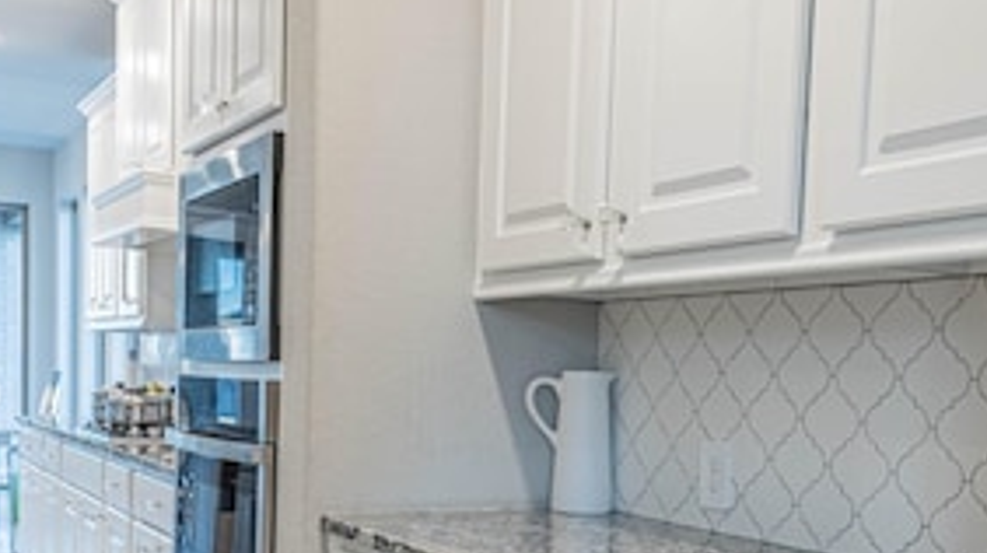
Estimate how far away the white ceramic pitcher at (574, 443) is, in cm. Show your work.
Opposite edges: (570, 369), (568, 515)
Physical size: about 28.9 cm
Apparent size = sqrt((570 - 568)^2 + (515 - 369)^2) = 146 px
Focal length: about 1150 px
Distance from the camera = focal length * physical size / apparent size = 1150 * 28.9 / 146 = 227.6 cm
